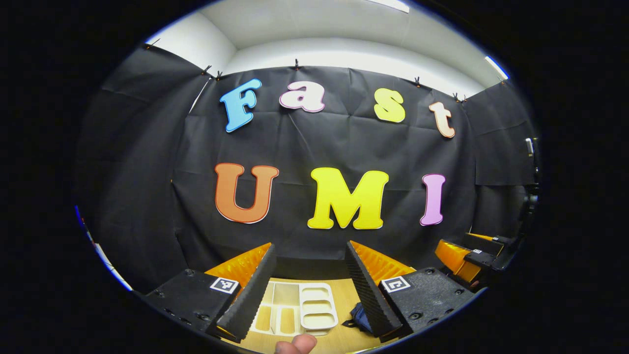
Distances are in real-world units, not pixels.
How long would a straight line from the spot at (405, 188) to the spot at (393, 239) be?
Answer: approximately 28.1 cm
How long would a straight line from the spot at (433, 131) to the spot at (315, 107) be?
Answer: approximately 66.3 cm
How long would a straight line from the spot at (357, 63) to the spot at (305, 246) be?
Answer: approximately 116.8 cm
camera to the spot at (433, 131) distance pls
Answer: approximately 64.5 cm
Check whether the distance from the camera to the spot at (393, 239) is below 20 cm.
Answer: no
